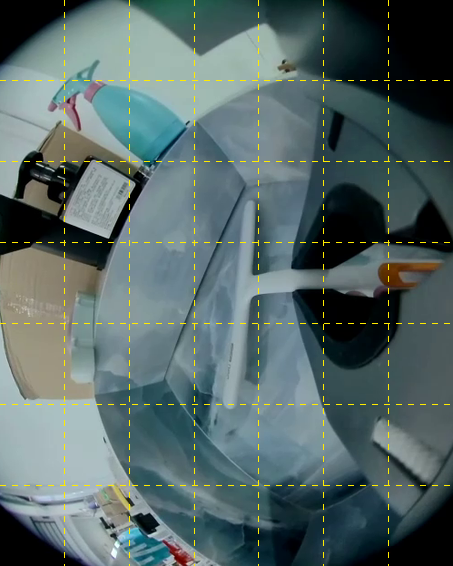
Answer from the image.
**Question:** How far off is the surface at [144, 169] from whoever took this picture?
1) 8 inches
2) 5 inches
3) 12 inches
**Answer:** 2

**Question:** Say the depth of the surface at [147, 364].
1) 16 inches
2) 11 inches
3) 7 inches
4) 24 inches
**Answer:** 3

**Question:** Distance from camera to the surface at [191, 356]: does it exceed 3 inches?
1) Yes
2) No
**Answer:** 1

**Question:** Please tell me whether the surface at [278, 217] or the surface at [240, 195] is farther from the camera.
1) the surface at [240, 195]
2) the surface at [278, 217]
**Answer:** 1

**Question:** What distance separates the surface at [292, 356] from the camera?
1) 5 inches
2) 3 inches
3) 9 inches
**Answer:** 1

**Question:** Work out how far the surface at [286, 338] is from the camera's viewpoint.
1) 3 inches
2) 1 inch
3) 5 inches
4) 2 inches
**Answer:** 3

